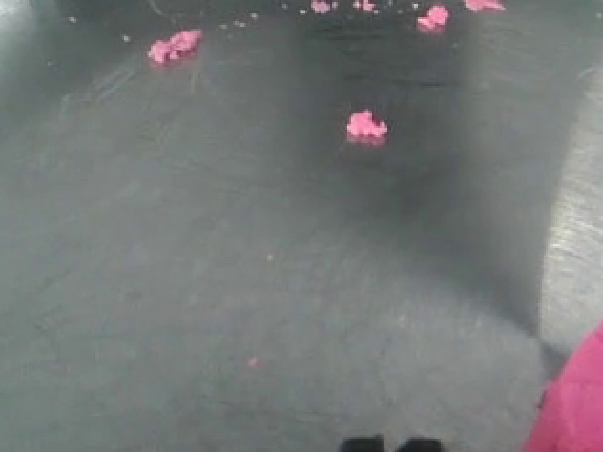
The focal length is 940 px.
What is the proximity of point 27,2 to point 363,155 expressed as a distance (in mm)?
73

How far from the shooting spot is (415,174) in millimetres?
189

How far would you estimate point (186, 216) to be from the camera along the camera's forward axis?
177mm

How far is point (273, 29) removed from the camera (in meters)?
0.216

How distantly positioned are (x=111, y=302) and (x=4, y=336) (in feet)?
0.057

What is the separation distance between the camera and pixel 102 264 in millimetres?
167

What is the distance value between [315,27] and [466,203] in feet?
0.200

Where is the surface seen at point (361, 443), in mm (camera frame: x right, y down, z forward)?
(7, 26, 113)

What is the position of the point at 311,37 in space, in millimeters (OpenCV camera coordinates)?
(3, -43, 216)

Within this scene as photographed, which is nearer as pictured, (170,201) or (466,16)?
(170,201)

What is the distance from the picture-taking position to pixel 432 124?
0.654 feet

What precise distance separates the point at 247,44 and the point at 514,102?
61 millimetres

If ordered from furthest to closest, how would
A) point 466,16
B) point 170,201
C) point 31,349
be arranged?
point 466,16
point 170,201
point 31,349

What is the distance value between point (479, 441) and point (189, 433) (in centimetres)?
4.6

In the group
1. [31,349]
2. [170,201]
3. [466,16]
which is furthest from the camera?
[466,16]

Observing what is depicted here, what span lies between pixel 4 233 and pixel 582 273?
0.105 meters

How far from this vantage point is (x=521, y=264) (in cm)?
17.4

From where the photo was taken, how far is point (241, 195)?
18.1 centimetres

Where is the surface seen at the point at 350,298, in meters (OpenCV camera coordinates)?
(0.009, 0.013, 0.166)

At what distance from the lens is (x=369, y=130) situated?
0.196 metres

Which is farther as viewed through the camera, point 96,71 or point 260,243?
point 96,71

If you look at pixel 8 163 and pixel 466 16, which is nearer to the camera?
pixel 8 163

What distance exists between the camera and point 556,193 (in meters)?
0.188
